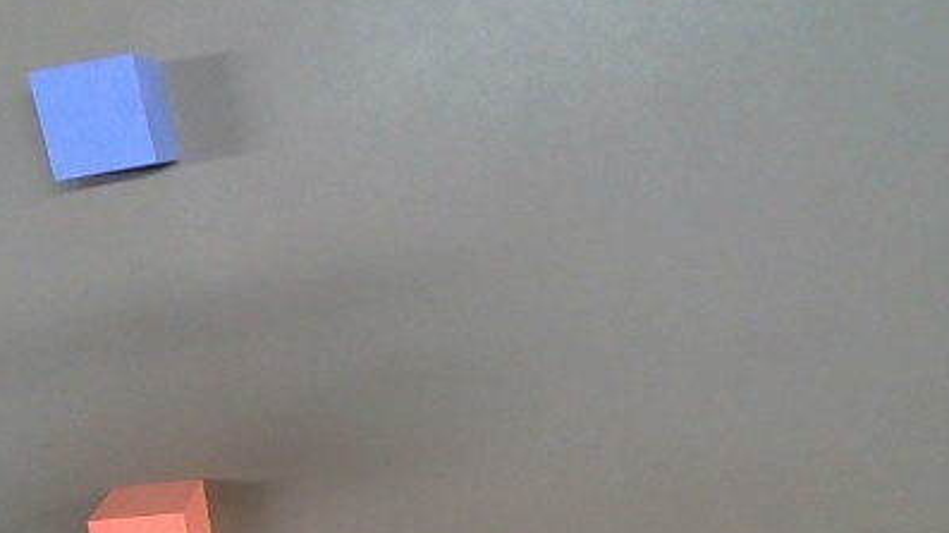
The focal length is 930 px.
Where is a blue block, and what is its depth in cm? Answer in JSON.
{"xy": [106, 118], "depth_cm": 50.9}
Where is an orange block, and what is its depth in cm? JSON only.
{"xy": [149, 531], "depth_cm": 57.7}
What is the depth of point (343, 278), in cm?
59.1
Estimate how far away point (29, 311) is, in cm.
60.1
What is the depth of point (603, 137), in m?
0.566
